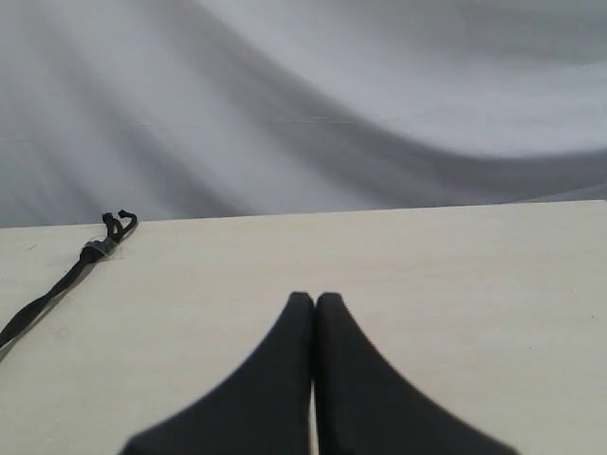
**Question:** I'd like the distance from the camera to the knot at x=96, y=249.
1) 104 cm
2) 175 cm
3) 61 cm
4) 36 cm
**Answer:** 3

**Question:** Say whether the spot at x=199, y=420 sits closer to the lens than the spot at x=248, y=158 does.
1) No
2) Yes
**Answer:** 2

**Question:** Depth to the spot at x=22, y=170, please.
1) 103 cm
2) 63 cm
**Answer:** 1

**Question:** Please determine how far apart the knot at x=96, y=249 and the spot at x=488, y=42 are.
1) 37 cm
2) 137 cm
3) 71 cm
**Answer:** 3

**Question:** I'm wondering how far the spot at x=80, y=200 is from the spot at x=248, y=158.
1) 25 cm
2) 40 cm
3) 106 cm
4) 65 cm
**Answer:** 2

**Question:** I'd like the distance from the camera to the spot at x=14, y=161.
1) 102 cm
2) 29 cm
3) 55 cm
4) 16 cm
**Answer:** 1

